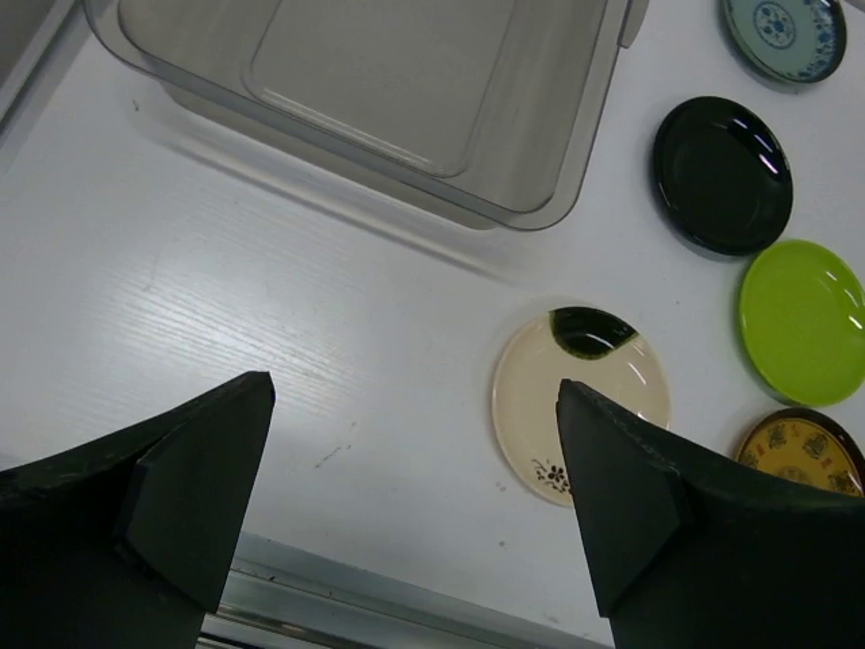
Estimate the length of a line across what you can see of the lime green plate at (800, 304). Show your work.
Physical size ≈ 14.9 cm
Edge pixels: (802, 241), (802, 403)
Apparent size = 403 - 241 = 162 px
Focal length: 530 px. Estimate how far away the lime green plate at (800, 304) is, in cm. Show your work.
Depth = focal length × physical size / apparent size = 530 × 14.9 / 162 = 48.7 cm
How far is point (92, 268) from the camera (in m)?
0.343
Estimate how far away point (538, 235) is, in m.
0.428
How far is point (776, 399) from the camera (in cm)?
46.4
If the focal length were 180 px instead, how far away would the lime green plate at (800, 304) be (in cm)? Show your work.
Depth = focal length × physical size / apparent size = 180 × 14.9 / 162 = 16.6 cm
